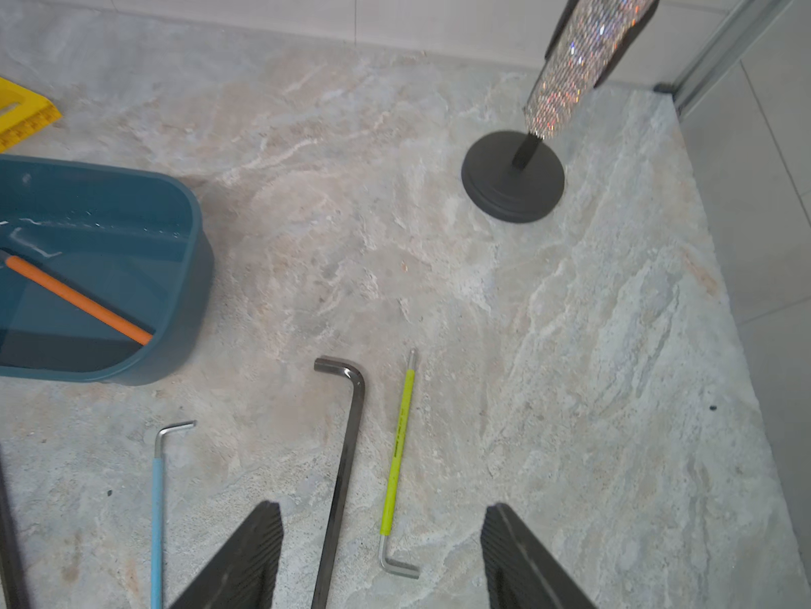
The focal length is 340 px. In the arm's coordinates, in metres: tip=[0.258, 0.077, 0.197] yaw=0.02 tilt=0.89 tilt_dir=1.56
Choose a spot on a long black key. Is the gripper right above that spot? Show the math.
Long black key: at (343, 474)
Spot straight below the gripper: (373, 498)
Gap right in the picture ~ -0.024 m
Gap up in the picture ~ 0.016 m
Picture right, in the arm's axes = (cos(yaw), sin(yaw)) = (cos(0.02), sin(0.02)) = (1.000, 0.020)
Picture up, in the arm's axes = (-sin(yaw), cos(yaw)) = (-0.020, 1.000)
Move = gap right * picture right + gap up * picture up = -0.024 * (1.000, 0.020) + 0.016 * (-0.020, 1.000) = (-0.024, 0.016) m
Goal = tip + move = (0.258, 0.077) + (-0.024, 0.016) = (0.234, 0.093) m
Distance to move = sqrt((-0.024)**2 + 0.016**2) = 0.029 m
Lined up (within 0.02 m)? 0.029 >= 0.02, so no
